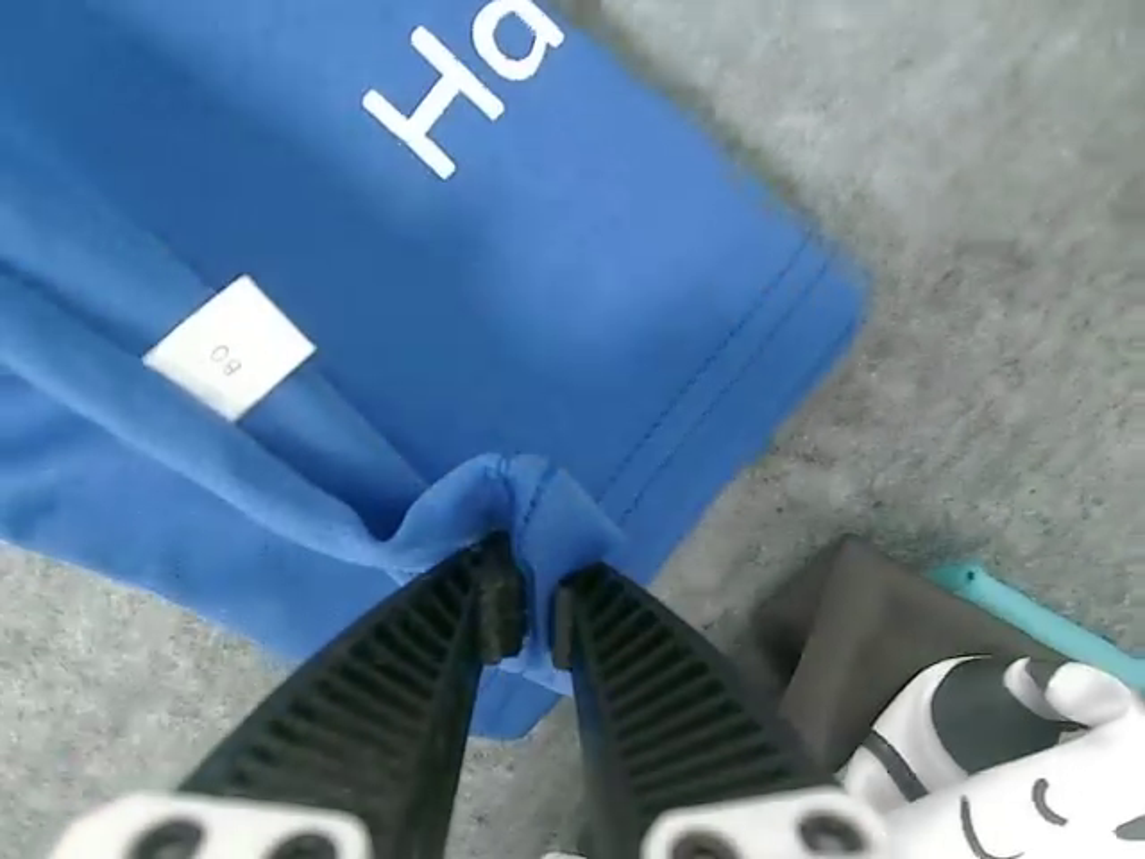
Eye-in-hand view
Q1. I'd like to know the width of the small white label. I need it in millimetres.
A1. About 24mm.

